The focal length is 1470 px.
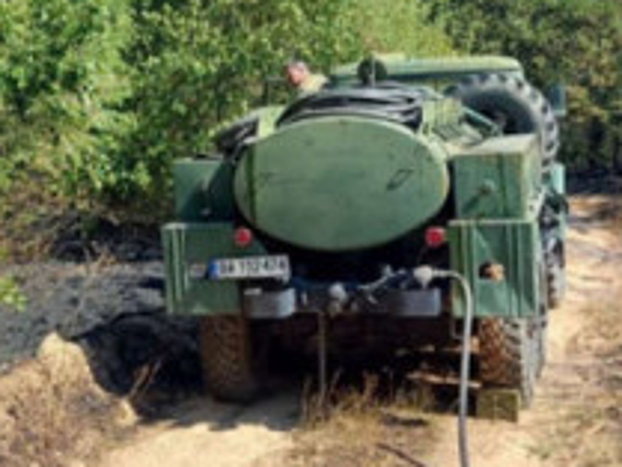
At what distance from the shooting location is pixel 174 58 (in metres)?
14.4

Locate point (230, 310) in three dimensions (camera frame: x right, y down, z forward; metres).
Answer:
(-0.47, 0.45, 8.57)

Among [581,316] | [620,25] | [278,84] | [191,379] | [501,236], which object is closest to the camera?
[501,236]

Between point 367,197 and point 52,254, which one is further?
point 52,254

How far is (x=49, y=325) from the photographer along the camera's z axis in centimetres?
1046

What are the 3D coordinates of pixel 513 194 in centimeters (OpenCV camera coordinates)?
(111, -21, 824)

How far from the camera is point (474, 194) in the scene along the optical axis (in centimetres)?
831

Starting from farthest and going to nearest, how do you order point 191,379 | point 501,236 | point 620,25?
1. point 620,25
2. point 191,379
3. point 501,236

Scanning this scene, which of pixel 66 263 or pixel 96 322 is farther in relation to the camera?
pixel 66 263

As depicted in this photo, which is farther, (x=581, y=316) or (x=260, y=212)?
(x=581, y=316)

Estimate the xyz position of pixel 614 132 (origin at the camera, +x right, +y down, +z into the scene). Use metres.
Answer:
(5.17, -1.73, 25.62)

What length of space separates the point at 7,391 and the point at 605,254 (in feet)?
32.3

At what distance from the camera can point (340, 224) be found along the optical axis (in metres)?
8.26

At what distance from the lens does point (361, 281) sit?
8.57 m

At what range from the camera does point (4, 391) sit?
801 centimetres

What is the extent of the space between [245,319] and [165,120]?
6.13 meters

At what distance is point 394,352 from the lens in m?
9.53

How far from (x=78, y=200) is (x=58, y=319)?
2.80 metres

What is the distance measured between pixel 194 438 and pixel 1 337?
227 cm

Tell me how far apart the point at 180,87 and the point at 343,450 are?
294 inches

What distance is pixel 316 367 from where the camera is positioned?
386 inches

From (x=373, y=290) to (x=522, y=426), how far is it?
3.89 ft

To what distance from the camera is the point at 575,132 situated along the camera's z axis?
26.7m
